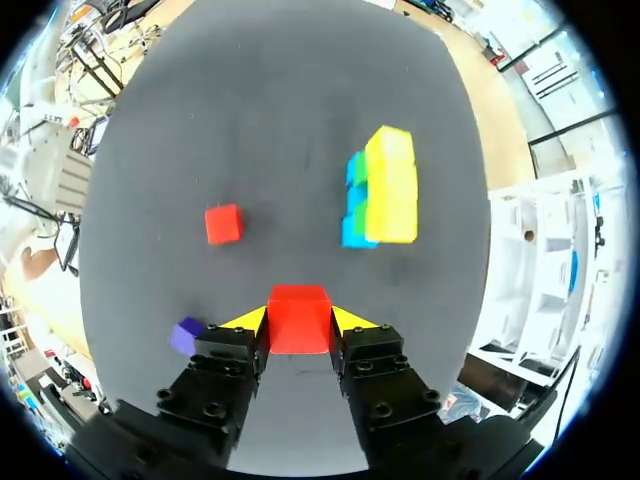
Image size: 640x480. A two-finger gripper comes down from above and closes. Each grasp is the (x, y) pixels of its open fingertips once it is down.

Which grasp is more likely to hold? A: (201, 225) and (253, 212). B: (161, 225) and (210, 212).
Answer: A

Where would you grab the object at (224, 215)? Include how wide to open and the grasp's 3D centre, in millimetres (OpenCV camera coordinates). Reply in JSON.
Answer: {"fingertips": [[204, 231], [252, 221]], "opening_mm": 54, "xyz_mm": [-83, -7, 210]}

